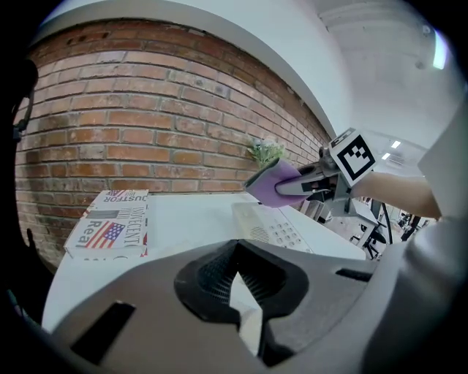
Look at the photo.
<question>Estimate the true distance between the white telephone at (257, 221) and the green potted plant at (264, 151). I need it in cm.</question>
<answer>33.6</answer>
